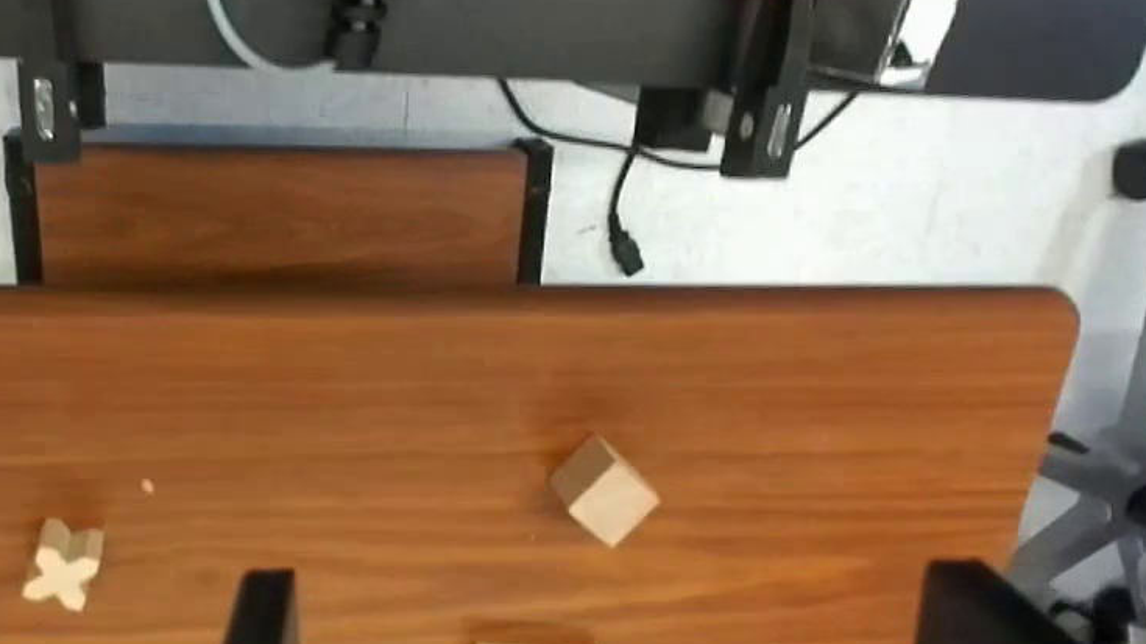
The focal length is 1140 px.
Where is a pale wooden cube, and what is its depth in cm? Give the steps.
Pixel: (602, 491)
Edges: (569, 458), (637, 526)
Span in the image = sqrt((637 - 569)**2 + (526 - 458)**2) = 96 px
Physical span ~ 4.1 cm
Distance = focal length * physical span / span in the image = 1140 * 4.1 / 96 = 48.7 cm
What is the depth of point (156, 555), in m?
0.48
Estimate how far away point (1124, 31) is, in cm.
46.6
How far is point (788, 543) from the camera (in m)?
0.53
